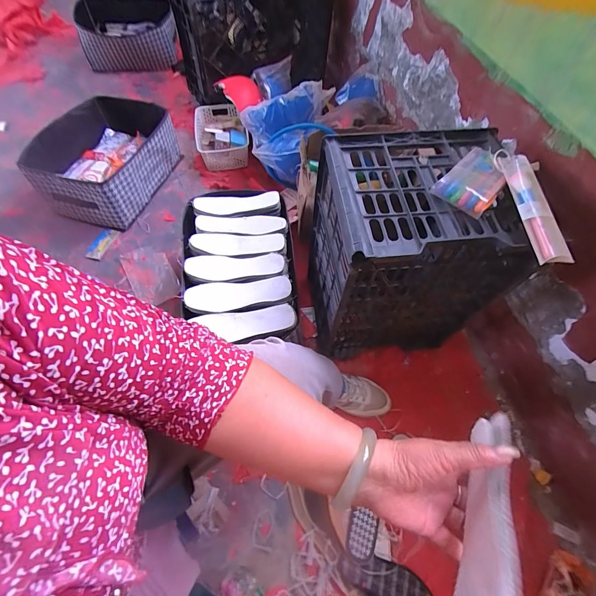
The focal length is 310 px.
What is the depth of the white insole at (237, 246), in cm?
77.3
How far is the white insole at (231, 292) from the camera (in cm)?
69.8
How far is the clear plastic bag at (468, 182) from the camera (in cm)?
49.8
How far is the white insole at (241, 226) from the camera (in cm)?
81.3
